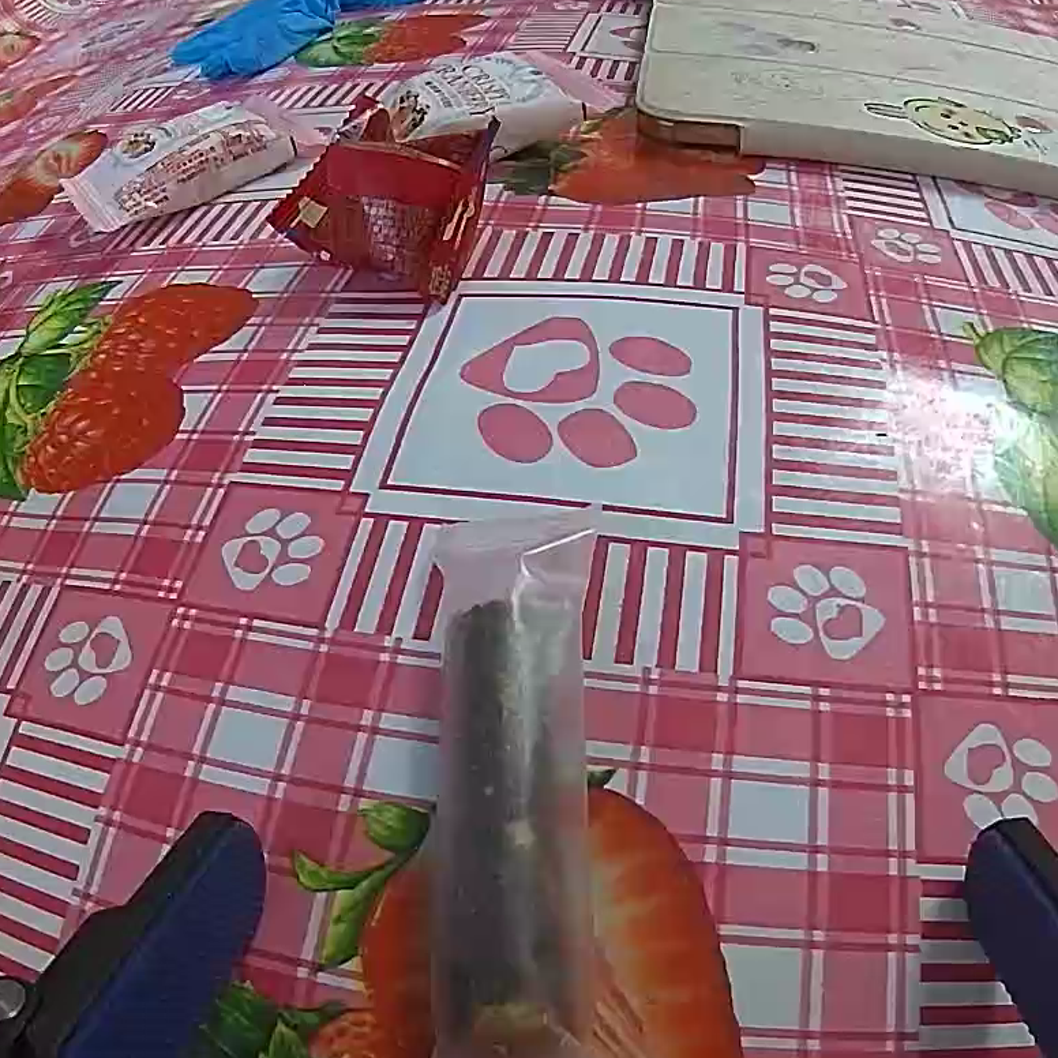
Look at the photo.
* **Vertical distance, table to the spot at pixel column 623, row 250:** 0 in
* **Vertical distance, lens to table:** 5 in
